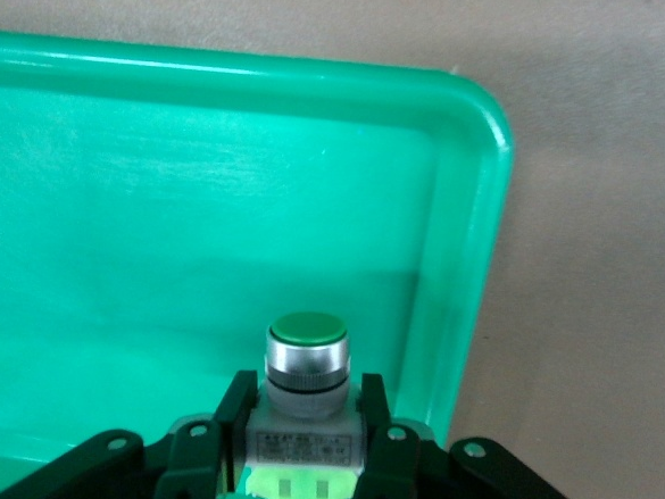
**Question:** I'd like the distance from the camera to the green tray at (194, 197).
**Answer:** around 188 millimeters

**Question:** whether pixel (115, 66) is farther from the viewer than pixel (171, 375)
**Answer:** no

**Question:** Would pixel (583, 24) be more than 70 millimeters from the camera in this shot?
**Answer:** yes

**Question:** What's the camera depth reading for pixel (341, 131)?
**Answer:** around 172 millimeters

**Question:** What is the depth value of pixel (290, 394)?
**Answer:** around 136 millimeters

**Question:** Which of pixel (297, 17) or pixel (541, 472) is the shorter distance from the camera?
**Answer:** pixel (297, 17)

